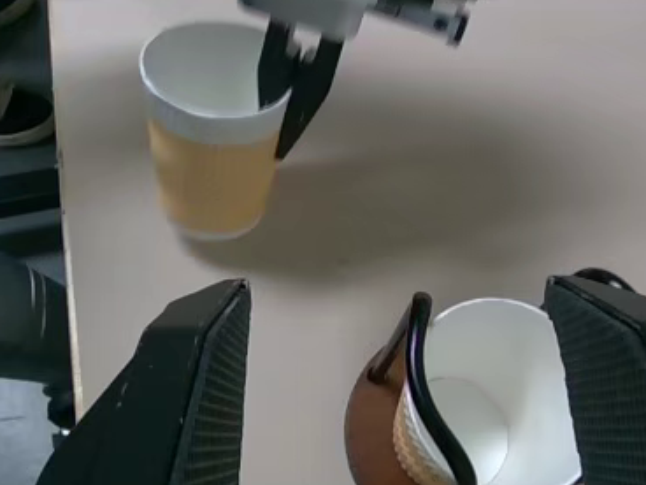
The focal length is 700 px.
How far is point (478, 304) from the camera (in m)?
0.25
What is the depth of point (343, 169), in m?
0.38
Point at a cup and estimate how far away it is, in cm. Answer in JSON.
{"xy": [213, 136], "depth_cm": 28.3}
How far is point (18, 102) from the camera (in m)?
1.29
